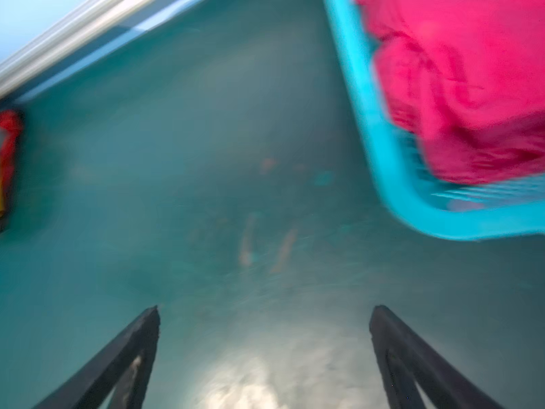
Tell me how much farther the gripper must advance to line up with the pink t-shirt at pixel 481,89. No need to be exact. 13 cm.
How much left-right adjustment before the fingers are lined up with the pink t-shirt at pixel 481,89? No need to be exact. 18 cm to the right.
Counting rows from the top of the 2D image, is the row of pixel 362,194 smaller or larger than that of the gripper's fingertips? Smaller.
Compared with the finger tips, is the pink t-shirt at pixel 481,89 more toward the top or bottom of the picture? Top.
